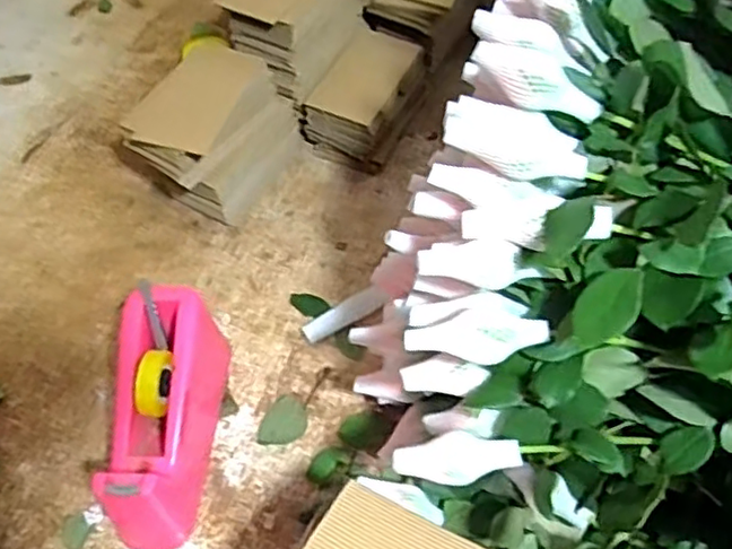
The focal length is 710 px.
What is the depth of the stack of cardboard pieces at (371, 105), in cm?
80.3
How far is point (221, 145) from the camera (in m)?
0.695
